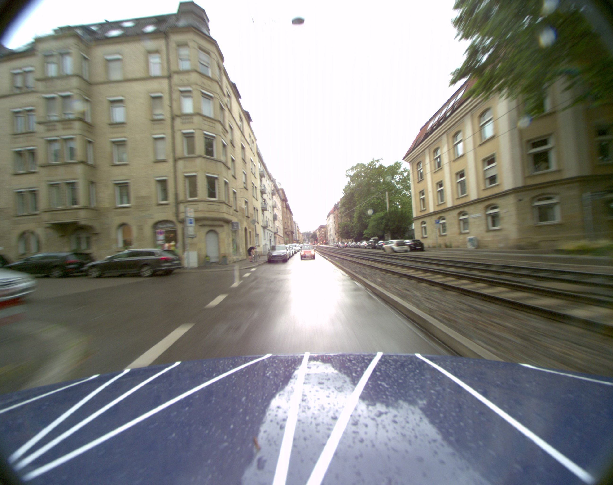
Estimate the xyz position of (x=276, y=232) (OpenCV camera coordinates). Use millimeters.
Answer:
(-6625, -2629, 46136)

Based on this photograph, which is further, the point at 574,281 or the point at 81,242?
the point at 81,242

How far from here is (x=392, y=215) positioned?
3896 centimetres

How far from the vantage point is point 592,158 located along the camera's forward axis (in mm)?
14594

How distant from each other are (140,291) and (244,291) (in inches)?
151

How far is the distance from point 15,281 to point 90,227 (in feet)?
41.9

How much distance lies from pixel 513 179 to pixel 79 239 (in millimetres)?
34452

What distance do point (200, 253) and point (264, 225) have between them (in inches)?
759

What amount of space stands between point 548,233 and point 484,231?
14.8 feet

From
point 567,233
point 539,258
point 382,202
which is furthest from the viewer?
point 382,202

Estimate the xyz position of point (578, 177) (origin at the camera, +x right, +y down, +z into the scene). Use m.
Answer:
(18.07, -4.52, 14.39)

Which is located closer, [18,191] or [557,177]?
[557,177]

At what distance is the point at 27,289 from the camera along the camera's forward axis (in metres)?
6.34

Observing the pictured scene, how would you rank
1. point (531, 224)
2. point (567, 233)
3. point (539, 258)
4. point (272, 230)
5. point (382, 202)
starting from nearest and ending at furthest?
point (539, 258), point (567, 233), point (531, 224), point (272, 230), point (382, 202)

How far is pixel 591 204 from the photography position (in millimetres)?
14474

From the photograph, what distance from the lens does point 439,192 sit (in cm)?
2661

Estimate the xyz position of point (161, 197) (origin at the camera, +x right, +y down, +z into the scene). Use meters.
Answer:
(-11.40, -3.65, 16.76)

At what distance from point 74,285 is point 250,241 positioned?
16086mm

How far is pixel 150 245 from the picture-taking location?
637 inches

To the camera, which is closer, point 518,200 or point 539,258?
point 539,258

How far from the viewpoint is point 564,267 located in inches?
292

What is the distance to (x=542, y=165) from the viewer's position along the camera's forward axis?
58.0 ft

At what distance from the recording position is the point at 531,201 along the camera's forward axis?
1613 cm
